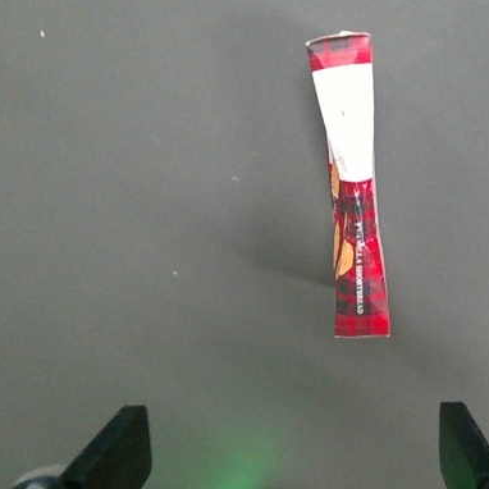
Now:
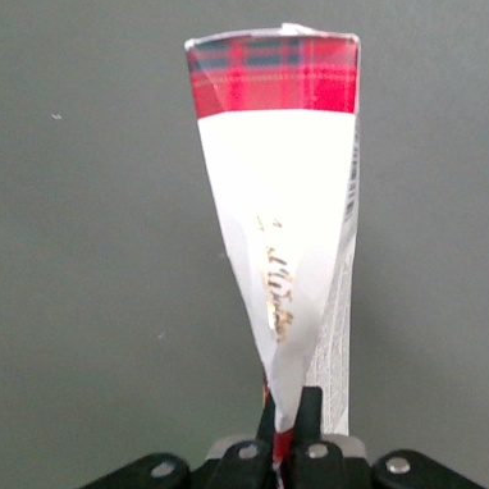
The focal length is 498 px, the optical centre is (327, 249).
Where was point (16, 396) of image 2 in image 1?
[25, 349]
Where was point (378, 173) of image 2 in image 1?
[405, 72]
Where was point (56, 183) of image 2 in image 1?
[47, 110]
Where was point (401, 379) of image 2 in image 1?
[438, 306]
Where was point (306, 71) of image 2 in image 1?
moved
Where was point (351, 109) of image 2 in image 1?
moved
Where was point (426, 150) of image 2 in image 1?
[459, 41]
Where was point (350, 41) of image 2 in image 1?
moved
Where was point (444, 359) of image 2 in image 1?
[486, 281]
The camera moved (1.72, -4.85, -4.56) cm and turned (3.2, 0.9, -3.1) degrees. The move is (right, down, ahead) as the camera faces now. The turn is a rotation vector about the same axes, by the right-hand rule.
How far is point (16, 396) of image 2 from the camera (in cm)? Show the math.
Same point in image 1: (25, 349)
Lens distortion: small
With the camera's turn undone = (25, 349) rotated by (-3.2, -0.9, 3.1) degrees = (5, 362)
Shift in y = 362 − 396 = -34 px
Pixels from centre = 362 − 249 = 113 px
Depth = (focal length × move down − pixels from centre × move ahead) / shift = (498 × (-4.85) − 113 × (-4.56)) / (-34) = (-2415.3 − (-515.28)) / (-34) = -1900.02 / (-34) = 55.9 cm
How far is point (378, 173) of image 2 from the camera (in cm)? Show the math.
Same point in image 1: (405, 72)
Lens distortion: small
With the camera's turn undone = (405, 72) rotated by (-3.2, -0.9, 3.1) degrees = (404, 107)
Shift in y = 107 − 173 = -66 px
Pixels from centre = 107 − 249 = -142 px
Depth = (focal length × move down − pixels from centre × move ahead) / shift = (498 × (-4.85) − (-142) × (-4.56)) / (-66) = (-2415.3 − 647.52) / (-66) = -3062.82 / (-66) = 46.4 cm
